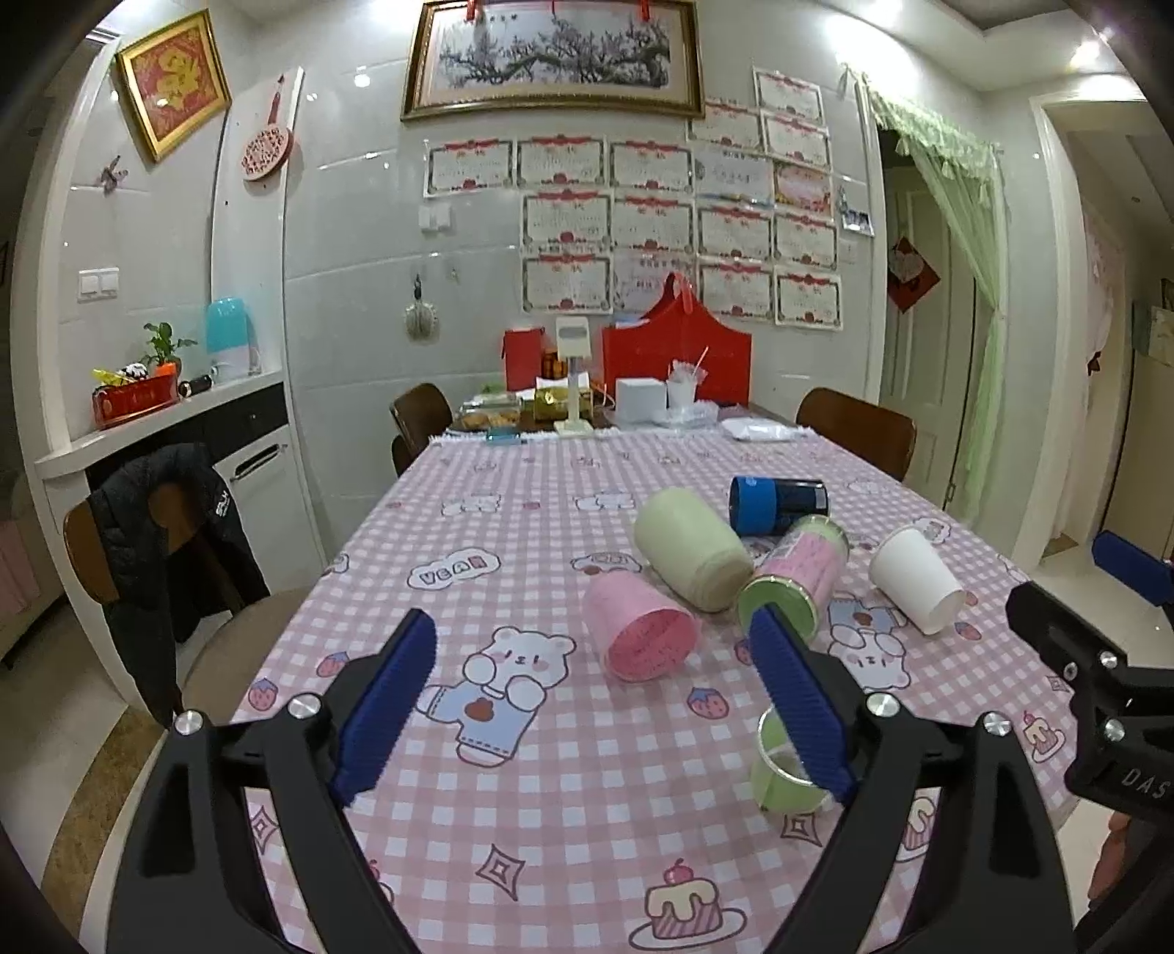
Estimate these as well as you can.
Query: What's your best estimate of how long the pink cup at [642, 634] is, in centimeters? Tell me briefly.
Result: 9 cm, roughly.
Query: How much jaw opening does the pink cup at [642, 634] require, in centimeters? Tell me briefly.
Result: Probably around 6 cm.
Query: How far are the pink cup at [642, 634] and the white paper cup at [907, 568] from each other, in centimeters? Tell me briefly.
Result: 25 cm
